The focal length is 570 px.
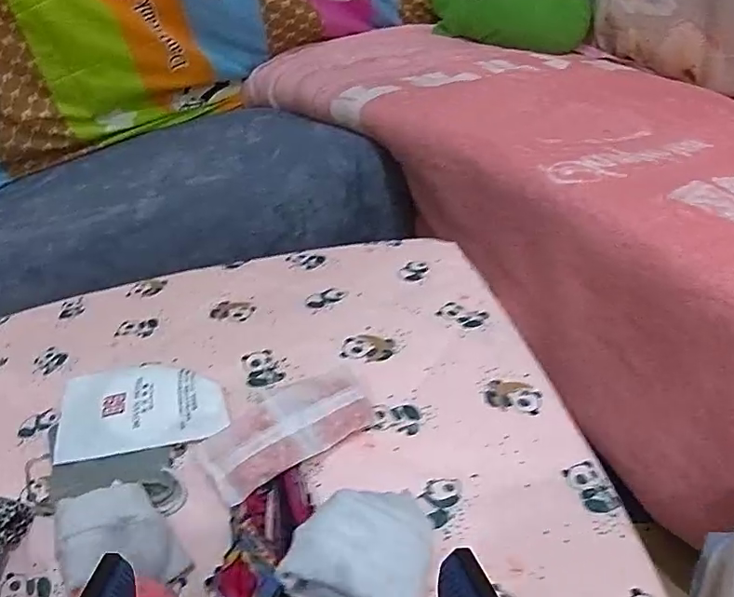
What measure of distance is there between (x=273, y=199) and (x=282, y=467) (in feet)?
1.638

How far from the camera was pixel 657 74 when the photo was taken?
1.047m

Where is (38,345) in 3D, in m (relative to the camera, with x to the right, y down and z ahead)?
(-0.270, 0.030, 0.423)

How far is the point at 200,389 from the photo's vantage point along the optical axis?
0.330 meters

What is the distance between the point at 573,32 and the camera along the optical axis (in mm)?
1102

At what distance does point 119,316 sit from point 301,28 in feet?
2.653

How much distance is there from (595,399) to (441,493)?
0.302 m

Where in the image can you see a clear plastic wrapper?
[293,438]

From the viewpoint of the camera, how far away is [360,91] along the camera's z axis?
0.819 m

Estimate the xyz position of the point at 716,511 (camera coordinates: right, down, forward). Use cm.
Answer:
(29.6, 15.4, 39.1)

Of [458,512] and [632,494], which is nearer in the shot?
[458,512]

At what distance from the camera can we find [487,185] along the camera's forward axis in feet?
1.949

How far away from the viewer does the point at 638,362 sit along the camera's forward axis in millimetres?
467

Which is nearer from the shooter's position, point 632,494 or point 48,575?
point 48,575

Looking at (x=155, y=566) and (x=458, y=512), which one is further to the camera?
(x=458, y=512)

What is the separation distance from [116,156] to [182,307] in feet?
1.924

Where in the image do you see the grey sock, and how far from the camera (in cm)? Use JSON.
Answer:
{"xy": [358, 577], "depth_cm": 20.1}

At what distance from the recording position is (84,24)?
0.788 metres

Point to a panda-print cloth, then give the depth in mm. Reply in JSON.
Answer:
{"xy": [516, 447], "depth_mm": 306}

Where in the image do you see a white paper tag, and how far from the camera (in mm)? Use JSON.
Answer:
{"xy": [135, 414], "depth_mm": 321}

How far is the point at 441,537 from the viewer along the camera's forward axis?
260 mm
